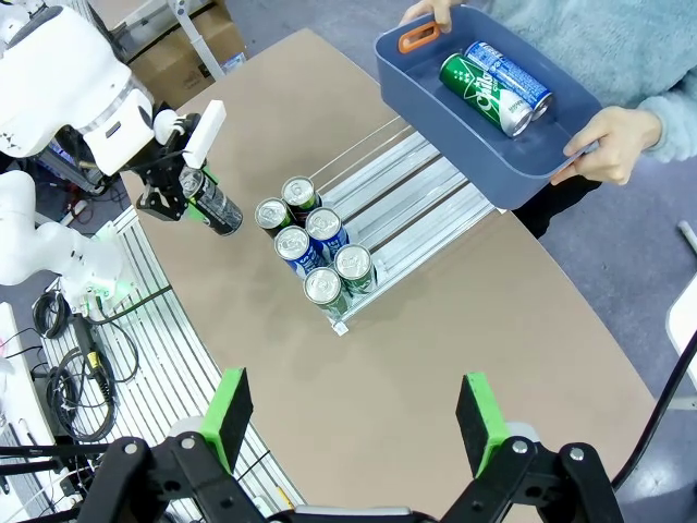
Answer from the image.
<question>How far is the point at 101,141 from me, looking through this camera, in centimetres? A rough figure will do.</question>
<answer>Approximately 33 cm.</answer>
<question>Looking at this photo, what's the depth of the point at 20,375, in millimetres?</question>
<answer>Approximately 835 mm.</answer>
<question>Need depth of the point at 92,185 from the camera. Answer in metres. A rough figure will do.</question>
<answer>Approximately 1.83 m.</answer>
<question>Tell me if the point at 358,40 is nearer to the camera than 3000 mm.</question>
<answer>Yes.</answer>
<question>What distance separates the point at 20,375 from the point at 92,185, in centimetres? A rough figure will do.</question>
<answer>Approximately 134 cm.</answer>
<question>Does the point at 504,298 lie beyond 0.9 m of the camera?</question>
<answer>No.</answer>
